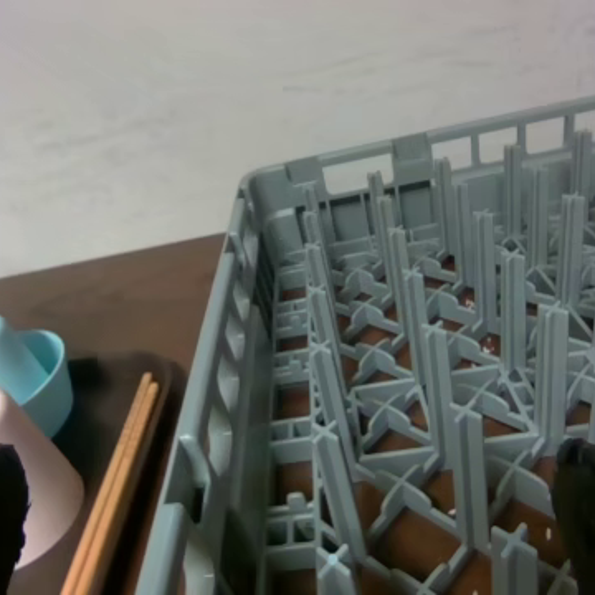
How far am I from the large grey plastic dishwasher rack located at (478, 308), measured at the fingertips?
I'd put it at 31.4 cm.
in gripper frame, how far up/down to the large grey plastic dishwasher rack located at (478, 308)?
You'd move 9.3 cm down.
